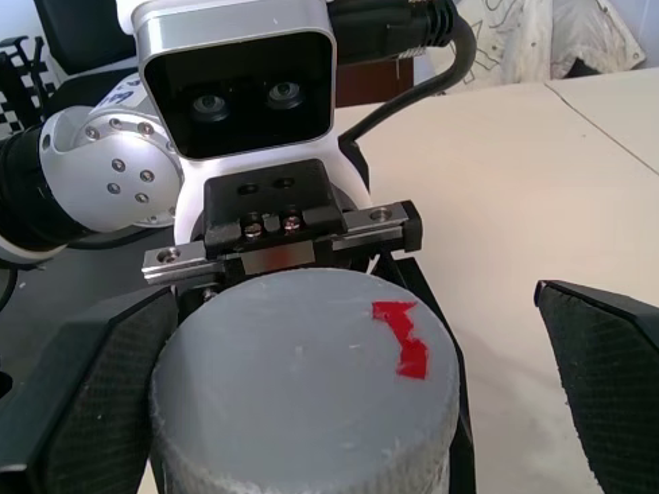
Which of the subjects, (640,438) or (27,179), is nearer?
(640,438)

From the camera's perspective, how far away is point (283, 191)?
14.6cm

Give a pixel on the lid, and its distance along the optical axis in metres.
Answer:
(302,400), 0.076 metres

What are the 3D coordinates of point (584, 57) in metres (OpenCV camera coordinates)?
(0.505, -0.377, 1.065)

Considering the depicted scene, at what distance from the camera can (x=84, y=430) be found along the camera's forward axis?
2.39 inches

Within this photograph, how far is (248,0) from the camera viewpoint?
11.0cm

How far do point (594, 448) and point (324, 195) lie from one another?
88 millimetres

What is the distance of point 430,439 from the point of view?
0.230 ft

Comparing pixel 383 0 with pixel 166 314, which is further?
pixel 383 0

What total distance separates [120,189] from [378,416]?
17.7 cm

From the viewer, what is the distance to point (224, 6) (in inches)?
4.35

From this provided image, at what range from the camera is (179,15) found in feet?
0.36

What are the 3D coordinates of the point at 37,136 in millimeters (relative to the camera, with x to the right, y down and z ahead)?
(-123, -47, 221)

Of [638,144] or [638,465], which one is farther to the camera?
[638,144]

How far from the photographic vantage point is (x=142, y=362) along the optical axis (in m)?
0.08

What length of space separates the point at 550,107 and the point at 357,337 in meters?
0.57

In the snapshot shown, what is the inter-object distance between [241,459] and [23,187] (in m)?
0.20

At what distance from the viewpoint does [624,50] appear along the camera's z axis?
3.351ft
